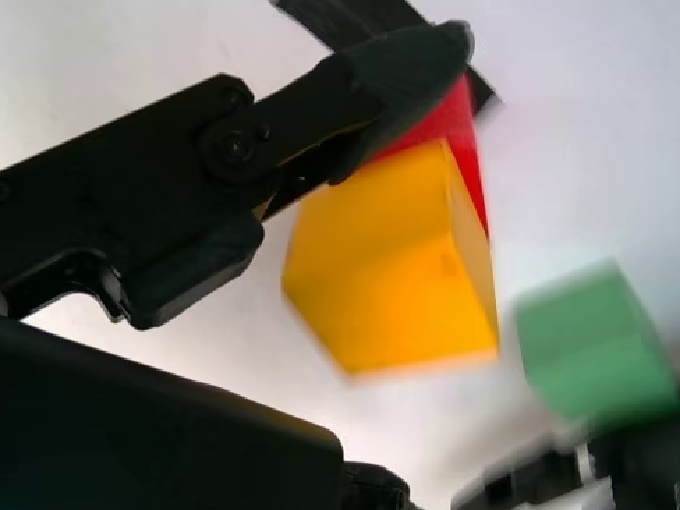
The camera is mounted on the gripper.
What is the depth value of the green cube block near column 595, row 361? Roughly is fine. 23 cm
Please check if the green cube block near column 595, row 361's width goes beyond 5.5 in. No
